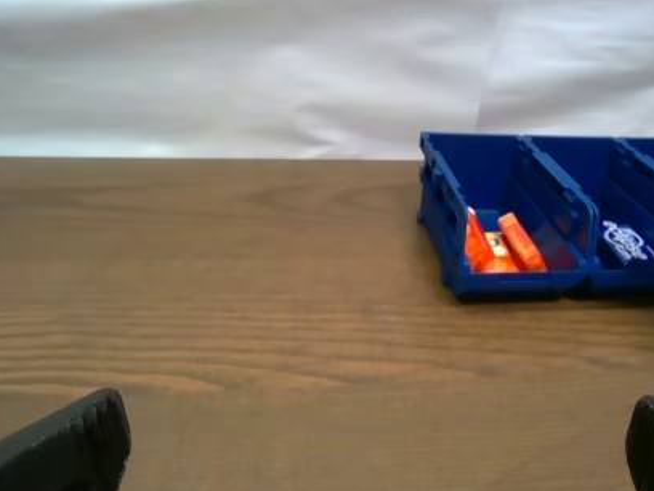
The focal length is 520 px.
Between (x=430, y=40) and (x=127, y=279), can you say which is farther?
(x=430, y=40)

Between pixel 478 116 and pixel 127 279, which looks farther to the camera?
pixel 478 116

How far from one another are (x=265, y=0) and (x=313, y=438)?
1.414 feet

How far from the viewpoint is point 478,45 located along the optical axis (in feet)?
1.820

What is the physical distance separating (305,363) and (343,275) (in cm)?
10.4

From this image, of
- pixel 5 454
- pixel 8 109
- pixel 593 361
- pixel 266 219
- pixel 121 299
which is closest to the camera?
pixel 5 454

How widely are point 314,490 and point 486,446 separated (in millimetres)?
99

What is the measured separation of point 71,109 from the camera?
59.2 cm

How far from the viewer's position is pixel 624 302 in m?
0.401

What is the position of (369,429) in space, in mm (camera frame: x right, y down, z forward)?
(25, 106, 302)

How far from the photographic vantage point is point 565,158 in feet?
1.627

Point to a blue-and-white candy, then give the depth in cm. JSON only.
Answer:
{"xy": [627, 241], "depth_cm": 42.2}

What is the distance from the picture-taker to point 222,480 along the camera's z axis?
0.276 m

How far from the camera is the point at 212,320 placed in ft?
1.255

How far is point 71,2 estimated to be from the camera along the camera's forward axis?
0.533m

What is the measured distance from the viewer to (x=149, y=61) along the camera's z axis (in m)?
0.564

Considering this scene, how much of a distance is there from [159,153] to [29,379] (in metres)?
0.344

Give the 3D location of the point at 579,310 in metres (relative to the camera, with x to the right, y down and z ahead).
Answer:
(0.198, 0.051, 0.393)
